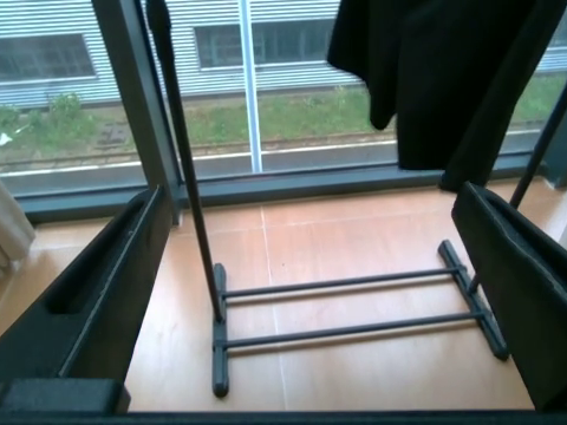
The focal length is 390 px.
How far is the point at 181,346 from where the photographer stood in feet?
3.47

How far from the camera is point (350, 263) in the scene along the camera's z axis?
1236mm

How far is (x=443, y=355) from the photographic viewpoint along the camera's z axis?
3.358 feet

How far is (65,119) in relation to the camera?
125.8cm

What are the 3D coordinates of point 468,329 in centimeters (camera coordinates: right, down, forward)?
(51.1, 32.6, 106.7)

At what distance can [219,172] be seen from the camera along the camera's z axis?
1474 mm

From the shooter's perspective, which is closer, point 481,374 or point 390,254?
point 481,374

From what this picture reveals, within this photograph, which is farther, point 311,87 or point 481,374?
point 311,87

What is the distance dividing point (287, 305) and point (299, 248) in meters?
0.23

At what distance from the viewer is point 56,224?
1.45 metres

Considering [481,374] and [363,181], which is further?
[363,181]

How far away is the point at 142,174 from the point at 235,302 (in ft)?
1.97

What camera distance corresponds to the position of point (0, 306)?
1.18 meters

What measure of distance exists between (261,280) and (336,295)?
0.23 metres

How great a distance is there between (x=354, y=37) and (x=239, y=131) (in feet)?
2.32

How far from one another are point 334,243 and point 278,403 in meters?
0.54

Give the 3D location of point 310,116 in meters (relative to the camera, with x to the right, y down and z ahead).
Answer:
(0.092, -0.345, 1.384)

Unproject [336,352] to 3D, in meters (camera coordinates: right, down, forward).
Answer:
(0.137, 0.371, 1.023)

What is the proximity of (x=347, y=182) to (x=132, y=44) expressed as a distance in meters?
0.84

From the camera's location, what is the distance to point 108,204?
138.8cm

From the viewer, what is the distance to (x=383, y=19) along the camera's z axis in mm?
670
